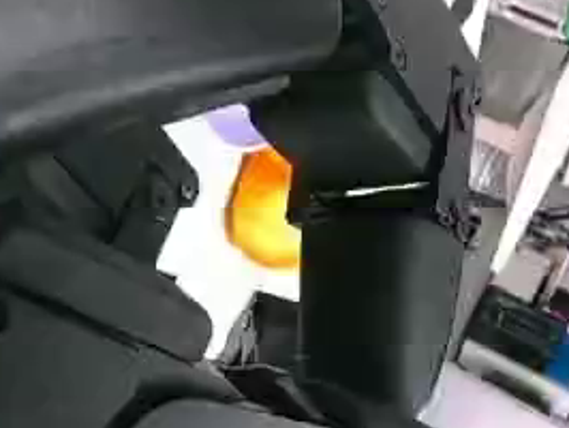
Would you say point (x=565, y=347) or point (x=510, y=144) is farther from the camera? point (x=565, y=347)
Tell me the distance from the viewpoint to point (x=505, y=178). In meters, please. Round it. approx. 1.4 m
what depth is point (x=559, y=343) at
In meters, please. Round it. approx. 3.9 m
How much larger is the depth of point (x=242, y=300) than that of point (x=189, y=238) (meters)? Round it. approx. 0.1 m
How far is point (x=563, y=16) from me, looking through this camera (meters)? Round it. approx. 1.0 m
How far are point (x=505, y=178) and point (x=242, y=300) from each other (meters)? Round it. approx. 1.0 m
